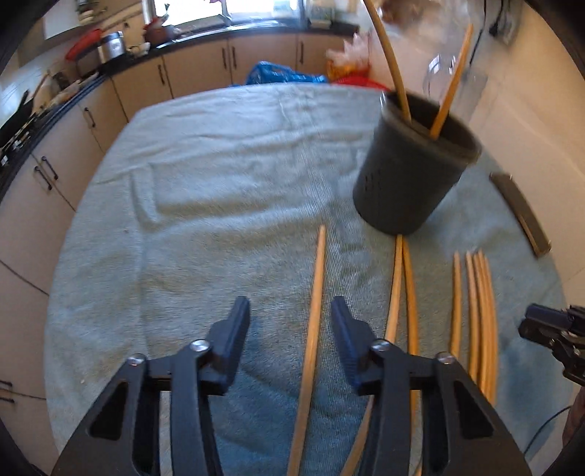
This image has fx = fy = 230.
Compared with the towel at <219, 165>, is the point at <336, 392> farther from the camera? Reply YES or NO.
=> NO
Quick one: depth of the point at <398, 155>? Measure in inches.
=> 4.9 inches
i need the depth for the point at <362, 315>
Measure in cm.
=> 14.6 centimeters
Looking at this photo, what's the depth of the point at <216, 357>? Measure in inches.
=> 2.9 inches
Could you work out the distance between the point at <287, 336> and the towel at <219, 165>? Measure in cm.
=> 18.2 centimeters
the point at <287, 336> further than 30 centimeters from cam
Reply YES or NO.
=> NO
